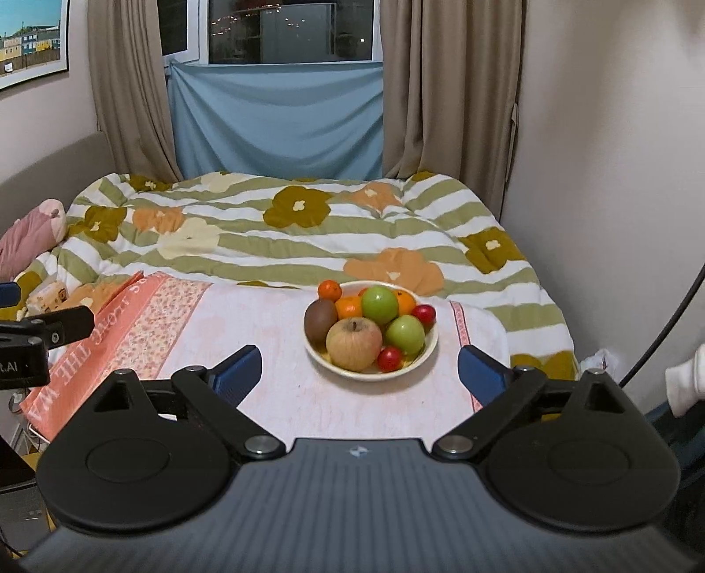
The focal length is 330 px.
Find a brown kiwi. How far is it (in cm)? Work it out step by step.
Pixel: (320, 320)
Edge pixels: (308, 341), (329, 299)
Apparent size = sqrt((329 - 308)**2 + (341 - 299)**2) = 47 px
True size ~ 6.6 cm
Distance from the camera = focal length * true size / apparent size = 330 * 6.6 / 47 = 46.3 cm
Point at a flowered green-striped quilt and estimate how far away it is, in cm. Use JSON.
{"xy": [309, 229], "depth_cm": 107.7}
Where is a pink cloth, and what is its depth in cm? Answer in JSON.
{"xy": [282, 353], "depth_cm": 46.3}
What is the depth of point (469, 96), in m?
1.281
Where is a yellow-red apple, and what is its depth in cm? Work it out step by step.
Pixel: (354, 344)
Edge pixels: (327, 333), (379, 353)
Apparent size = sqrt((379 - 327)**2 + (353 - 333)**2) = 56 px
True size ~ 7.2 cm
Distance from the camera = focal length * true size / apparent size = 330 * 7.2 / 56 = 42.4 cm
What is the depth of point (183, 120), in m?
1.486
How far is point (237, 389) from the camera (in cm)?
10.2
